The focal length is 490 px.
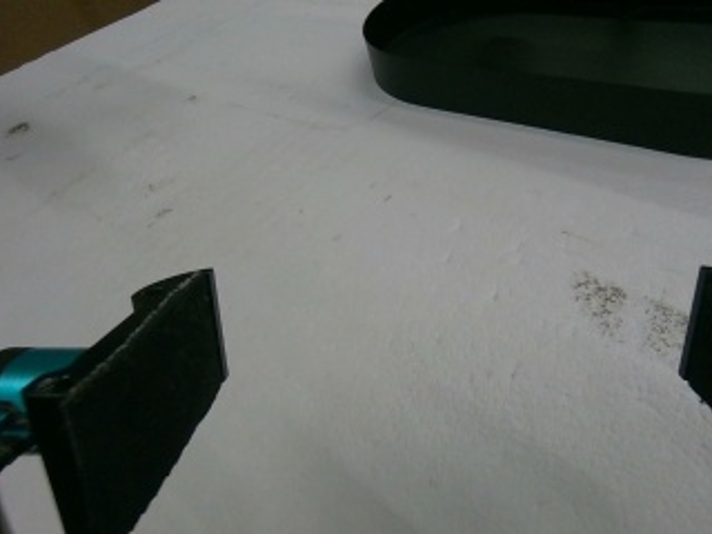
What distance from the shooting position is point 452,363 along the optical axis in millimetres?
162

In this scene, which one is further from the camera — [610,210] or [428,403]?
[610,210]

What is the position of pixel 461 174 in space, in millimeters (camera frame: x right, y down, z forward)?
(51, -45, 231)

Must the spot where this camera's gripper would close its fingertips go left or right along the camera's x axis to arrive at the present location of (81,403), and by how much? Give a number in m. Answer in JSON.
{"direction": "left", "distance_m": 0.051}

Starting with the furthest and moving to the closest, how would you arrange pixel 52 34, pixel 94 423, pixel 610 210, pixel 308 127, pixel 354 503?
pixel 52 34, pixel 308 127, pixel 610 210, pixel 354 503, pixel 94 423

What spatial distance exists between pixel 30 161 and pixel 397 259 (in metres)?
0.308

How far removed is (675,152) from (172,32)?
1.620 ft

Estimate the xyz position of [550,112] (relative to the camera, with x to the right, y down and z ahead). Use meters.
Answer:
(0.097, -0.077, 0.231)

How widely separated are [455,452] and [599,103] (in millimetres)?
170

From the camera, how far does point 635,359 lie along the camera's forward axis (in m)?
0.145

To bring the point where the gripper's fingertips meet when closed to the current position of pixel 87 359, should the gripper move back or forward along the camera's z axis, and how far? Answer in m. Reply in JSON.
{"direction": "back", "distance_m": 0.045}

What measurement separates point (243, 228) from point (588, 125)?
0.175 metres

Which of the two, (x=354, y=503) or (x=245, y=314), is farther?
(x=245, y=314)

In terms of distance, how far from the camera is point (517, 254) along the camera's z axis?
0.614 feet

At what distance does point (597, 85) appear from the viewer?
20.8cm

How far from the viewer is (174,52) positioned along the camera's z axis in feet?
1.534

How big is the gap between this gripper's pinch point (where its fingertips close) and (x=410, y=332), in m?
0.066

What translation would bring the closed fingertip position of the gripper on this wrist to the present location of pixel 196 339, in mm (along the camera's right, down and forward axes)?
(-46, 6, -25)

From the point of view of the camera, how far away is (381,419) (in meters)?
0.155

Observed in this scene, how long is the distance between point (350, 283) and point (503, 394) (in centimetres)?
7.8

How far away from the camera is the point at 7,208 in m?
0.323

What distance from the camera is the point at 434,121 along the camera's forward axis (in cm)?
27.1

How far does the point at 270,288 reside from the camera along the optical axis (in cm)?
21.1

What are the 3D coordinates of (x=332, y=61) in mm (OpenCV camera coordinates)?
(-17, -154, 364)

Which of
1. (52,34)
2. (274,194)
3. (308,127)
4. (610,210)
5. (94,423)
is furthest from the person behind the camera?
(52,34)

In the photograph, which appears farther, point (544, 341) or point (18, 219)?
point (18, 219)

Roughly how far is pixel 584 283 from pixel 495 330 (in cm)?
3.8
